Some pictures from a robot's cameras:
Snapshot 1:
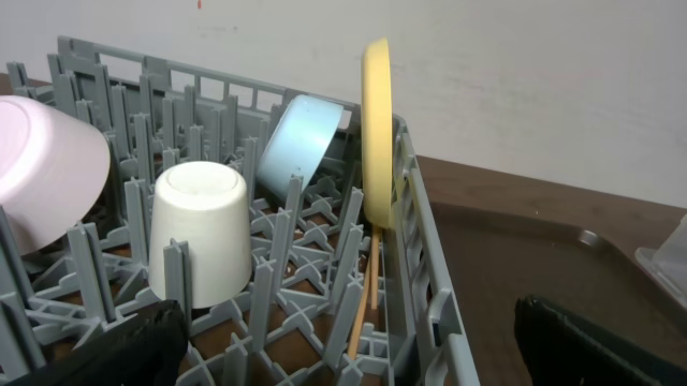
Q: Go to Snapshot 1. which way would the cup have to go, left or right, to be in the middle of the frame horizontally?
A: Right
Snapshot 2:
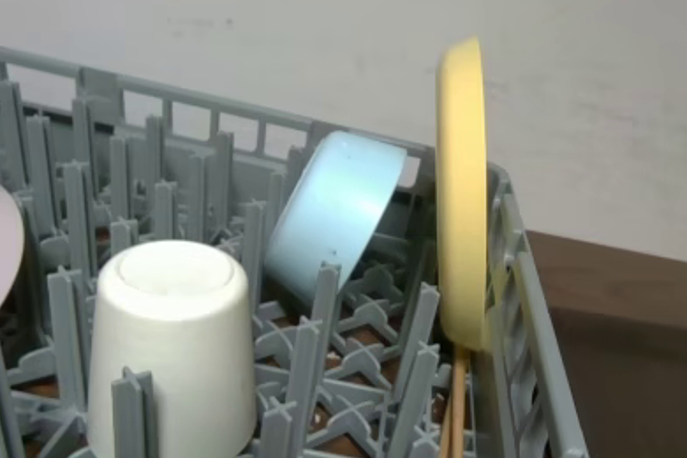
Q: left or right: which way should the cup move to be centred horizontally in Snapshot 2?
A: Right
